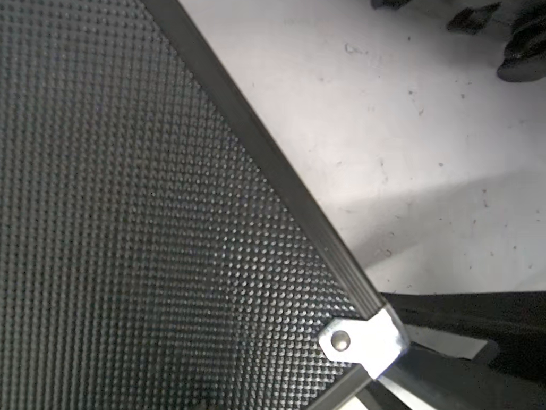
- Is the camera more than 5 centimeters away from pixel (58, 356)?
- yes
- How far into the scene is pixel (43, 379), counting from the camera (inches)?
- Depth: 2.8 inches.
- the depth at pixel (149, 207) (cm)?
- 7.7 centimeters from the camera.
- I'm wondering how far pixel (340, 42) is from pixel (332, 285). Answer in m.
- Estimated: 0.099 meters.
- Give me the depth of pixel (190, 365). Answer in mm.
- It's roughly 80 millimeters from the lens.
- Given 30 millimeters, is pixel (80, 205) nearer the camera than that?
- no
